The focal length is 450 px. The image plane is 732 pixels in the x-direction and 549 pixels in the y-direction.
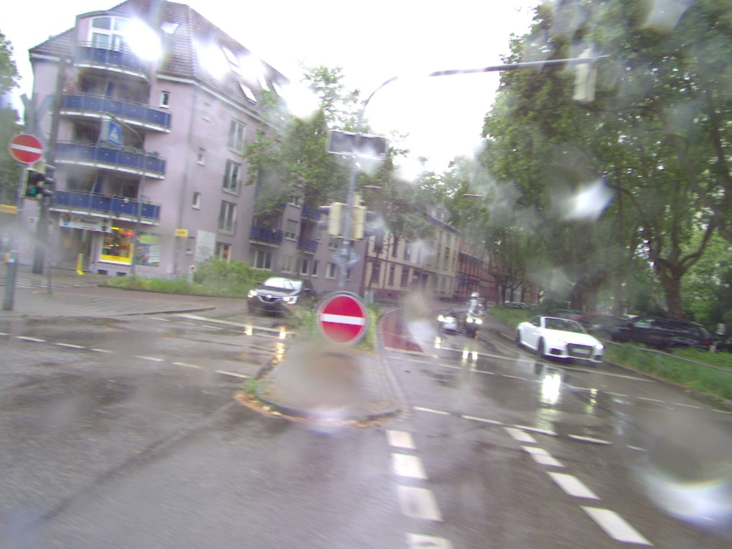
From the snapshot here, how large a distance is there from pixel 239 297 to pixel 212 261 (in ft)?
12.2

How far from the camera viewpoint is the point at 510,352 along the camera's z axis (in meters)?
14.5

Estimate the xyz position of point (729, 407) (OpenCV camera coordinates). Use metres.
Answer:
(8.29, 2.92, 9.84)

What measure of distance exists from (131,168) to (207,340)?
2230 cm

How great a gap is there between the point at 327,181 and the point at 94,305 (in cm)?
1717

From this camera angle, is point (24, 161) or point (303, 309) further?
point (24, 161)

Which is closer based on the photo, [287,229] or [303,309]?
[303,309]

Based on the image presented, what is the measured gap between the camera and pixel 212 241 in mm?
30835

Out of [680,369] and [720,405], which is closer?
[720,405]

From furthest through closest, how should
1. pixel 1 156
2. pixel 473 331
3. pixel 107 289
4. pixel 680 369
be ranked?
pixel 107 289 → pixel 473 331 → pixel 680 369 → pixel 1 156

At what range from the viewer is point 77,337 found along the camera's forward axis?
8126mm

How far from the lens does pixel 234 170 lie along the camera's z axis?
113 ft

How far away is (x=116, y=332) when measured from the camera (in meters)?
9.06

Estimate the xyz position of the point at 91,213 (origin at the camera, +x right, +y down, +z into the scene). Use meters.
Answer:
(-15.95, -3.37, 27.15)

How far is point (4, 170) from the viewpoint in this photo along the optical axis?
9926mm

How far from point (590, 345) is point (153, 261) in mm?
24967

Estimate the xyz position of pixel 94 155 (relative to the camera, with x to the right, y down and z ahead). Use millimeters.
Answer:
(-6183, -2602, 10694)

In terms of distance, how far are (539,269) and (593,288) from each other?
41.4 meters

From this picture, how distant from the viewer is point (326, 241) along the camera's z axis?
139 ft

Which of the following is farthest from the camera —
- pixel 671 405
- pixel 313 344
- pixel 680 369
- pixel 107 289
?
pixel 107 289

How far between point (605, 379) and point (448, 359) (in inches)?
313

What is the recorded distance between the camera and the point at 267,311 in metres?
15.6

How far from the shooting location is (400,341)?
5.58 meters
